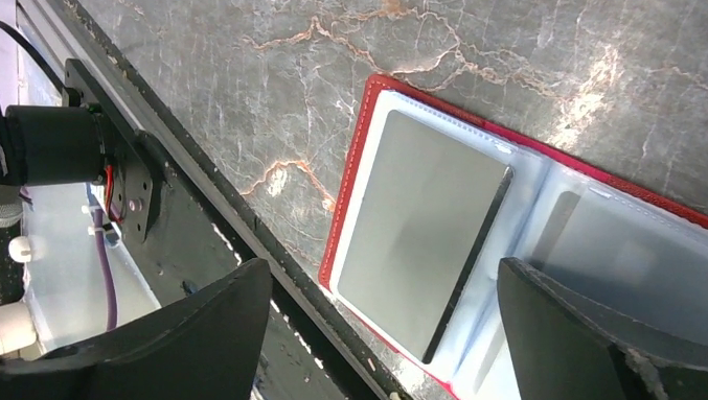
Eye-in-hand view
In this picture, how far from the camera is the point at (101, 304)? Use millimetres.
494

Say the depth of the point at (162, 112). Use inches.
13.3

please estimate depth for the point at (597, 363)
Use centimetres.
7.6

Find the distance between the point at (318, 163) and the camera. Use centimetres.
22.0

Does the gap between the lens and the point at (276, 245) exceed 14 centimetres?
yes

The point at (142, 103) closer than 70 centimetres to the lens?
yes

